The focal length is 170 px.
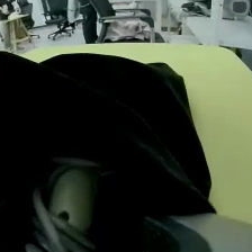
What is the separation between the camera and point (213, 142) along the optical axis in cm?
21.2

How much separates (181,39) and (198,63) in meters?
2.227

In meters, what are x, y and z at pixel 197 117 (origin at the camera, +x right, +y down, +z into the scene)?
(0.099, -0.010, 0.244)

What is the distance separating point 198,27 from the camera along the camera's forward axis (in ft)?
2.857

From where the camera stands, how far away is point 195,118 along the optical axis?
24.2 centimetres

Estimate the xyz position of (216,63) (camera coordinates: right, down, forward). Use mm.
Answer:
(202, -126, 362)

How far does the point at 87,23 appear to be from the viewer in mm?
2117

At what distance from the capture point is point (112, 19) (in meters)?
1.006

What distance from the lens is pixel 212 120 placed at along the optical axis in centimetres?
23.7

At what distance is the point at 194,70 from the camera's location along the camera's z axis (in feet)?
1.116

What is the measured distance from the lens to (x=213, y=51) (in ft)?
1.358

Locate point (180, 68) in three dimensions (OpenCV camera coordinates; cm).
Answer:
(11.5, -11.3, 34.9)

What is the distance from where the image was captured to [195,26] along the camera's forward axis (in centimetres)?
89.5
